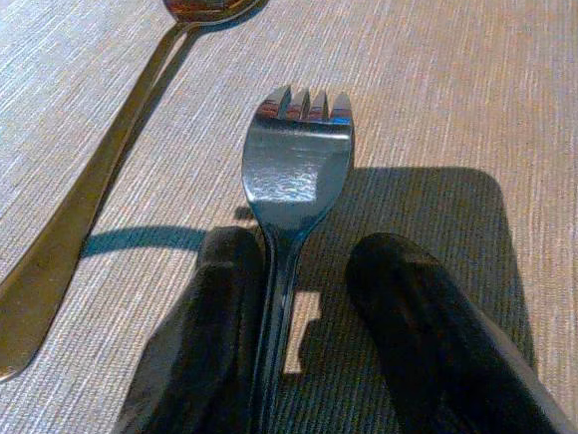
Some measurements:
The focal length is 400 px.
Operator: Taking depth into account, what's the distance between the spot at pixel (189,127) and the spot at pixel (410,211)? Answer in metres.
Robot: 0.074 metres
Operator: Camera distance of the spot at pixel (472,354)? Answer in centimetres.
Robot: 6.3 centimetres
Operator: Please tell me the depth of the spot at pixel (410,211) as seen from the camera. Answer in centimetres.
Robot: 11.6 centimetres
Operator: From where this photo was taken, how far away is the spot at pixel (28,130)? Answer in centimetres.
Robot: 12.9 centimetres
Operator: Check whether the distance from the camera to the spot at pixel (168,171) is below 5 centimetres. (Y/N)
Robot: N
